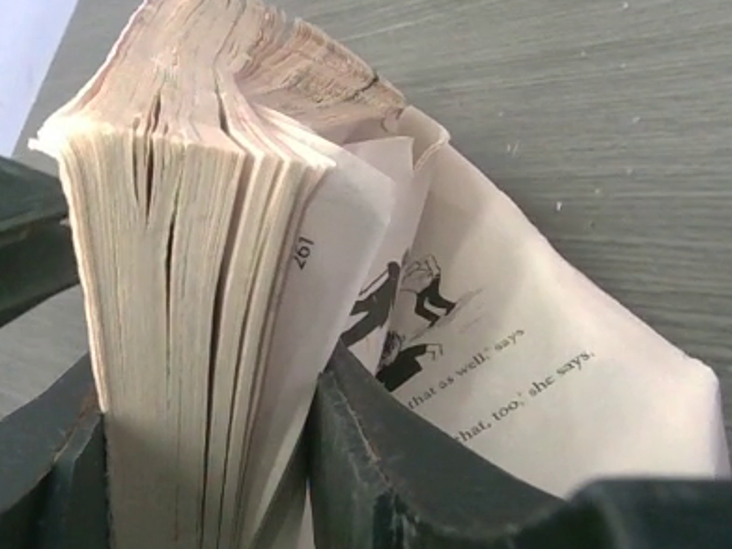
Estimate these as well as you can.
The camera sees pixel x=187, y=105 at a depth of 4.4 in.
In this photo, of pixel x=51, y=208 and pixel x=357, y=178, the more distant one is pixel x=51, y=208.
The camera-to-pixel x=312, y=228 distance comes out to 4.6 in.
